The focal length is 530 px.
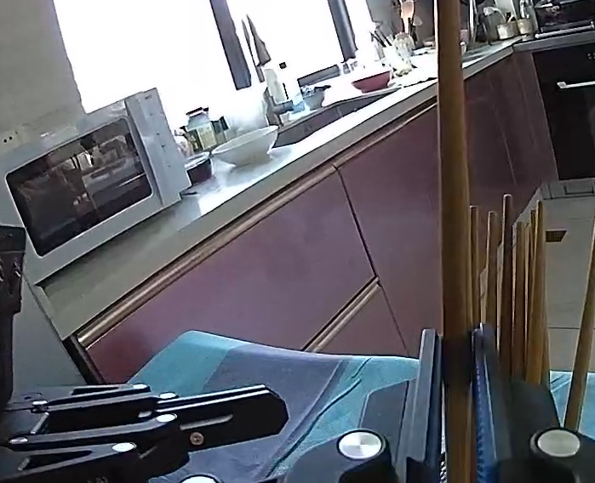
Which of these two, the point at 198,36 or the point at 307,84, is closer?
the point at 198,36

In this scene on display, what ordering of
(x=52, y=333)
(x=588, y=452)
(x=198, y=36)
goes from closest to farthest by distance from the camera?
(x=588, y=452)
(x=52, y=333)
(x=198, y=36)

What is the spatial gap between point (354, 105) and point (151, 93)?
0.855 metres

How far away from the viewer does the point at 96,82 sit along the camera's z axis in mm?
1469

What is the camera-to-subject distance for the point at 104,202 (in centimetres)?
98.0

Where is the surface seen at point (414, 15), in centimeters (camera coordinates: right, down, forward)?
(50.5, -106.6, 226.0)

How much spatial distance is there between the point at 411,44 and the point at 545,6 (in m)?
0.640

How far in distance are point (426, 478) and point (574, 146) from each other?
94.64 inches

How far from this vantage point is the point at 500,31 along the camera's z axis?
2319mm

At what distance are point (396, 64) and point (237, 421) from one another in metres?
2.142

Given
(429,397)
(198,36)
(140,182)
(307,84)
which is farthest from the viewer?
(307,84)

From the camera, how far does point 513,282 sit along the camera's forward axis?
0.224 metres

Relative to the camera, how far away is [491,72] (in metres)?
1.953

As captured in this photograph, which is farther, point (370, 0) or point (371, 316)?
point (370, 0)

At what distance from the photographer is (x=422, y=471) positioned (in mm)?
73

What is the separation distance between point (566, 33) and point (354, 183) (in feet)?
4.585

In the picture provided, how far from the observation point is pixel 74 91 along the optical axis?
1317mm

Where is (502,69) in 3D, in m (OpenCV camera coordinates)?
(0.854, -0.748, 2.033)

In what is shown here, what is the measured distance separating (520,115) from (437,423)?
7.743 ft

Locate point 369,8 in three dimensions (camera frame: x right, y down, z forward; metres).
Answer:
(0.284, -1.068, 2.232)

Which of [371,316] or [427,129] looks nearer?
[371,316]

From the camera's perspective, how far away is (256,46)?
4.877 ft

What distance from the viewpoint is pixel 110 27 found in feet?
4.906
